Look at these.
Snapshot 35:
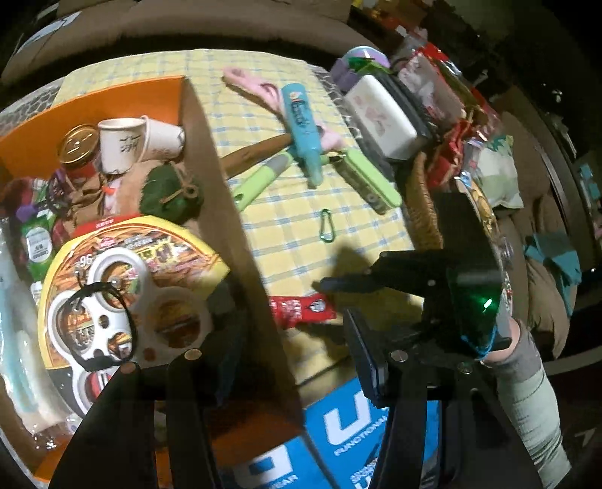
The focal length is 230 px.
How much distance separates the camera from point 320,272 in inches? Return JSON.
{"result_in": 10.2}
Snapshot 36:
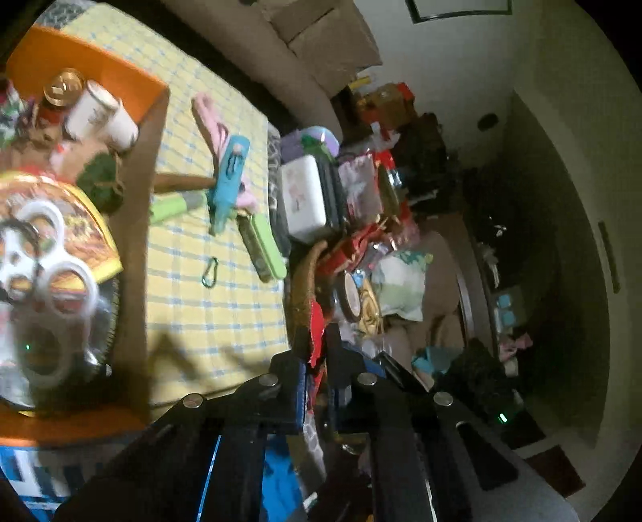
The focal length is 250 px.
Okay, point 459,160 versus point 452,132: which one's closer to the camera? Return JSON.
{"result": "point 452,132"}
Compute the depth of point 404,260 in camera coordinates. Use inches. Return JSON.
{"result_in": 52.7}
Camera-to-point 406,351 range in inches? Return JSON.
{"result_in": 58.7}
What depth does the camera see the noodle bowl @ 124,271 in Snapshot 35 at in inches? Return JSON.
{"result_in": 4.4}
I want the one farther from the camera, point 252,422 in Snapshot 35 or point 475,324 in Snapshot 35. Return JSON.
{"result": "point 252,422 in Snapshot 35"}
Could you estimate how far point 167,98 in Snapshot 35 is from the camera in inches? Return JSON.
{"result_in": 6.5}
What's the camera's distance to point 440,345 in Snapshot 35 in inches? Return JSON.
{"result_in": 5.2}
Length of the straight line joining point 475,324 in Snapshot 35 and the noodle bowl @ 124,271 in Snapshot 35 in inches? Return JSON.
{"result_in": 8.3}
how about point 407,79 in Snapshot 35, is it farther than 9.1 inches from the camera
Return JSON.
{"result": true}
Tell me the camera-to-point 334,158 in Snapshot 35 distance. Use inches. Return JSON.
{"result_in": 12.2}
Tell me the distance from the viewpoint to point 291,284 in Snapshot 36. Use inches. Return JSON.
{"result_in": 17.2}
